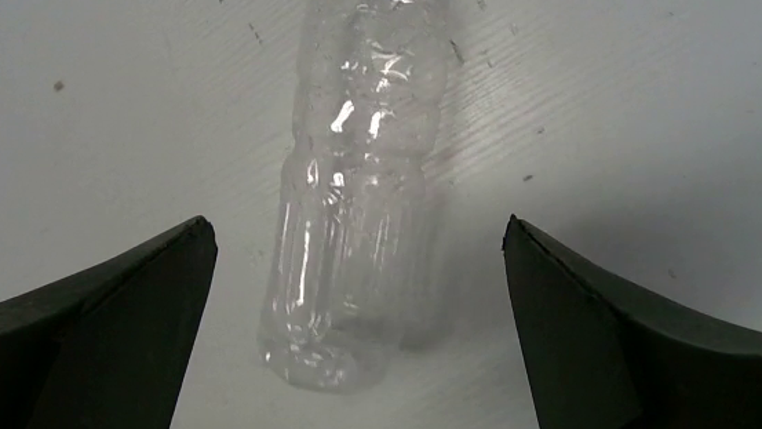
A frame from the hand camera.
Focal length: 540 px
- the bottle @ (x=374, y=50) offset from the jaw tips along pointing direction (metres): 0.12
